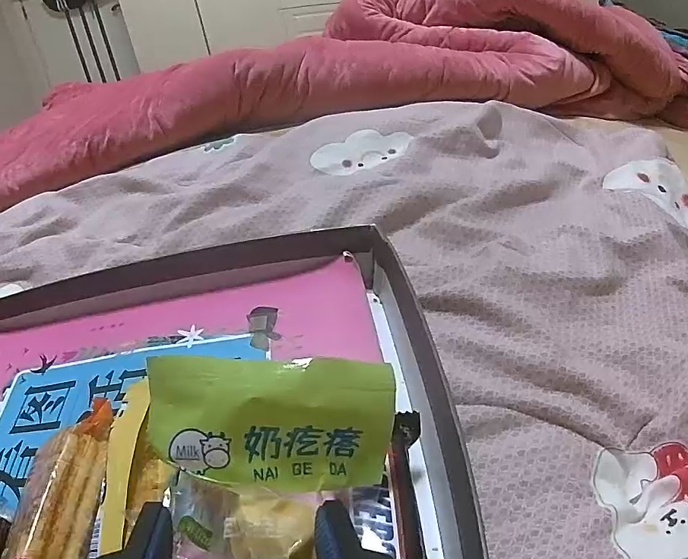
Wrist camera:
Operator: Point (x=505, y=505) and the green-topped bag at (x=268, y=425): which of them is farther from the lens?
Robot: point (x=505, y=505)
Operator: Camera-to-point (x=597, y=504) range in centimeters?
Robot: 15.5
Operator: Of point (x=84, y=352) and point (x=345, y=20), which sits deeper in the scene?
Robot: point (x=345, y=20)
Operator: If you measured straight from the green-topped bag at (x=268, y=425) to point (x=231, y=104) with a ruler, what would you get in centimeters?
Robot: 61.3
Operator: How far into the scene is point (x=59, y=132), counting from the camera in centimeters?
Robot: 61.8
